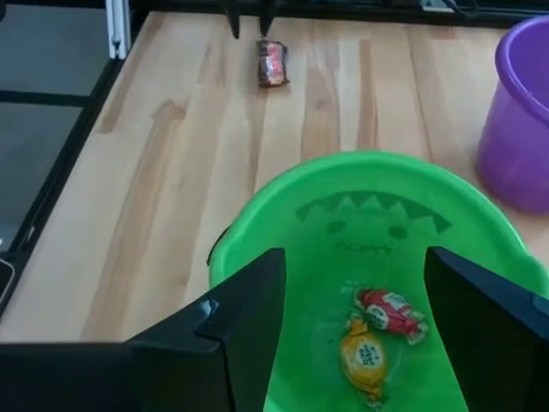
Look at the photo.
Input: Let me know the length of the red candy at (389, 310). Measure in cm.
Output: 6.1
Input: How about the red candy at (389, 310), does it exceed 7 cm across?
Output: No.
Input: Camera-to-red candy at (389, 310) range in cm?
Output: 28.6
